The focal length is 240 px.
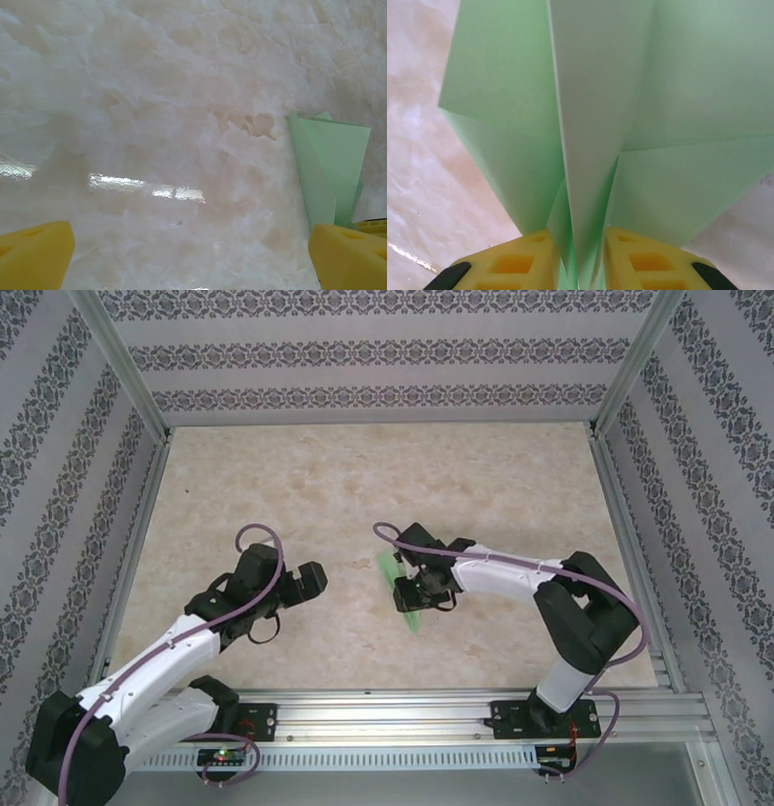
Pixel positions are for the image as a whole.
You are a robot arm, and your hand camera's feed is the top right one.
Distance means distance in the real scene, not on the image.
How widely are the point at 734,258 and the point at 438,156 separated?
14.5 cm

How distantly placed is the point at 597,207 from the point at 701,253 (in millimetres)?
48

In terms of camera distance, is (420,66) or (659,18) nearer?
(659,18)

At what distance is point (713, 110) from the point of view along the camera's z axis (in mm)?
89

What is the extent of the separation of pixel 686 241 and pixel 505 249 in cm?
7.2

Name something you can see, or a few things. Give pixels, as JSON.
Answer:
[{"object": "paper plane", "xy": [592, 121]}]

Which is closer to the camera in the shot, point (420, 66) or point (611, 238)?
point (611, 238)

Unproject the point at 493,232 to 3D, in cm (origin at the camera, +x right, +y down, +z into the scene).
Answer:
(-4.7, 4.6, 12.6)

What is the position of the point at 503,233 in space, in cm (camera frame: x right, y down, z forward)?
(-4.1, 4.5, 12.4)

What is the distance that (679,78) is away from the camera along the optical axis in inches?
3.45

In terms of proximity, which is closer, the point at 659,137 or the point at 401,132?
the point at 659,137

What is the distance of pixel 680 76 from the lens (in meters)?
0.09

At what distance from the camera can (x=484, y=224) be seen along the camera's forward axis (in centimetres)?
12.6

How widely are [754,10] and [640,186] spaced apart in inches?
2.78

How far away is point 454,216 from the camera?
0.429 feet

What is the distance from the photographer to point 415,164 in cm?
12.8

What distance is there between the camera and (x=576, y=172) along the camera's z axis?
92mm

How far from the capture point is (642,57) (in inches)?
3.41
